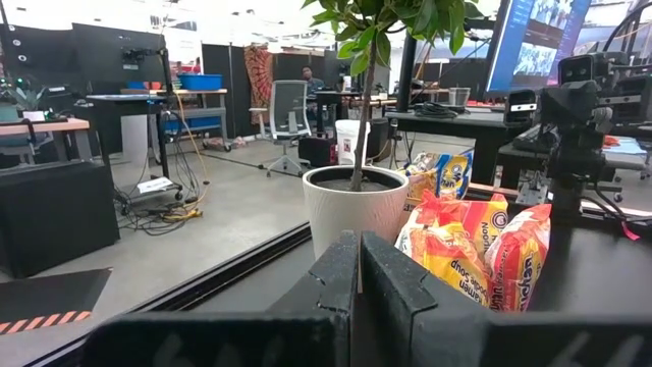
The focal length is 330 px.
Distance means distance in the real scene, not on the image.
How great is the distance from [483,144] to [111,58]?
115.61 inches

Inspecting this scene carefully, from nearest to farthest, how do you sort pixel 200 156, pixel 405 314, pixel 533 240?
pixel 405 314
pixel 533 240
pixel 200 156

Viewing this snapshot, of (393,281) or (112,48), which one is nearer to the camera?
(393,281)

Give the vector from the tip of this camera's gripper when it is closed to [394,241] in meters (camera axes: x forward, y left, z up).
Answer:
(0.306, -0.073, -0.049)

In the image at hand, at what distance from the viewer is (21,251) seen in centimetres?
189.8

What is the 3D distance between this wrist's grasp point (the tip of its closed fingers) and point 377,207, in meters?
0.263

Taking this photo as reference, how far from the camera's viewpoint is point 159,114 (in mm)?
3070

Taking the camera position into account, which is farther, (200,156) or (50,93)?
(200,156)

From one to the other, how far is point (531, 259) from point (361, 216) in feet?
0.547

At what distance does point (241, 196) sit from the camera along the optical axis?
11.032ft

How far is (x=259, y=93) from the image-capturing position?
5.575 m

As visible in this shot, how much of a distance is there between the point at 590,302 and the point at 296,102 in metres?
3.940

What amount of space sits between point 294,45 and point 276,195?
3132mm

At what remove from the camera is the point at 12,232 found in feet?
6.059

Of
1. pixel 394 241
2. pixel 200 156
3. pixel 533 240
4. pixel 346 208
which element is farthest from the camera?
pixel 200 156

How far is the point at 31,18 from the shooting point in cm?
352.0

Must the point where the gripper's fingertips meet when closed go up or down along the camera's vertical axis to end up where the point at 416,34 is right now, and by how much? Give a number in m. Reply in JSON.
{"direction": "up", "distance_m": 0.158}

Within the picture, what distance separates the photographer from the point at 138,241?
95.09 inches

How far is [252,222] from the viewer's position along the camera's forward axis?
2.741m

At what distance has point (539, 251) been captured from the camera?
0.295 m

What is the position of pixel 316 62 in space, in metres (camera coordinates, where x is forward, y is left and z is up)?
(4.983, 0.190, 1.874)

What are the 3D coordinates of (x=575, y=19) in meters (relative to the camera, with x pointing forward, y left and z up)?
(1.186, -0.895, 0.606)

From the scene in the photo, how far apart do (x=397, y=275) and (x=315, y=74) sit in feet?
17.253

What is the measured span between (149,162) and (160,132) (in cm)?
76.8

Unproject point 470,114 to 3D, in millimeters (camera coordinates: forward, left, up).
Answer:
(1225, -527, 268)

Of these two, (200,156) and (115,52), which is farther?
(200,156)

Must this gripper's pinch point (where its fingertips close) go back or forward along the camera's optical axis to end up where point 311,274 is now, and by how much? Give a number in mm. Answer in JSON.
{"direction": "back", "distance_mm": 36}
